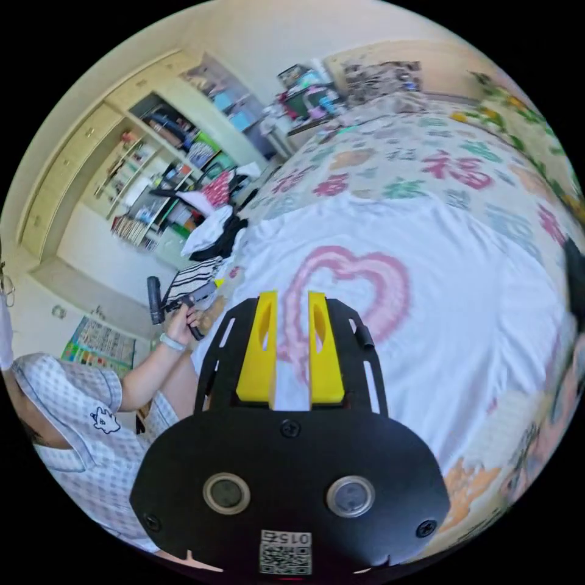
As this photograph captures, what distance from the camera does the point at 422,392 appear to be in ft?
0.516

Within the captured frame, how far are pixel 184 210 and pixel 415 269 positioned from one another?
2.496 meters

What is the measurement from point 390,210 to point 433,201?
99 millimetres

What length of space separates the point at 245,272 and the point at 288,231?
170mm

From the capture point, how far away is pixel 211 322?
47.9cm

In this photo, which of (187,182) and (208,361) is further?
(187,182)

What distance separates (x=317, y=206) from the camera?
43.5 cm

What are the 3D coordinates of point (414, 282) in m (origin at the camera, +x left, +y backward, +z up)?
(-0.185, -0.221, 0.020)

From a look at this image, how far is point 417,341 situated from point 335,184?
0.472m

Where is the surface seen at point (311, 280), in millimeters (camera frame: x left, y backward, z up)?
(-40, -335, 30)

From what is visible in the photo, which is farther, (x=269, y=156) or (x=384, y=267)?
(x=269, y=156)

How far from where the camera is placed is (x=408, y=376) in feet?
0.581

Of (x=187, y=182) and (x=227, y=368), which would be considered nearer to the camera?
(x=227, y=368)

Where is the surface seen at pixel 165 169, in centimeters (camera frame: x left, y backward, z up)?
(163.5, -149.2, 163.4)

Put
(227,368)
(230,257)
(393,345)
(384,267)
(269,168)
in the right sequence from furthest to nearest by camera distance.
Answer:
(269,168)
(230,257)
(384,267)
(393,345)
(227,368)

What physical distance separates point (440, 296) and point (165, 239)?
2.304 metres

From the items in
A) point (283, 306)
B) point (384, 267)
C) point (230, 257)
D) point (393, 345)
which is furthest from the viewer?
point (230, 257)

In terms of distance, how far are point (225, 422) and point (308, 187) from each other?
24.46 inches

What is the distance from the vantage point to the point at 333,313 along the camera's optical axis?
0.312 feet

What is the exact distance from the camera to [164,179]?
4.791 feet

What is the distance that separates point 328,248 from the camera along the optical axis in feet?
1.133

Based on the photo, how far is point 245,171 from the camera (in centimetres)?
94.2

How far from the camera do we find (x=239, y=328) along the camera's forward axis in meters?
0.086
